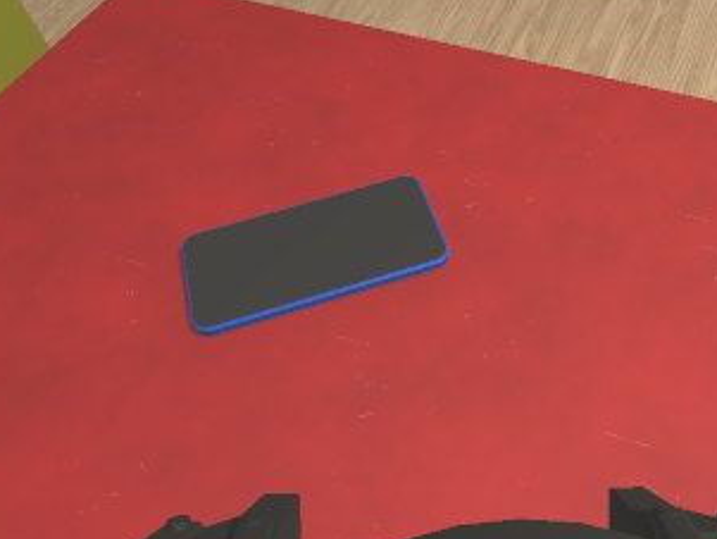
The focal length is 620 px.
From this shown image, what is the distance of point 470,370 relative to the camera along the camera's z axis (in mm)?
329

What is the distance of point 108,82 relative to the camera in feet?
1.716

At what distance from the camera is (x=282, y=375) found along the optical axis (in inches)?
13.59

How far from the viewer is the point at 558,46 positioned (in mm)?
1556

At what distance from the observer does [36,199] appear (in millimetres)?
456

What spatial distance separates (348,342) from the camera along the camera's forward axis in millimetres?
351

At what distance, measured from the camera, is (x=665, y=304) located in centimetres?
33.3
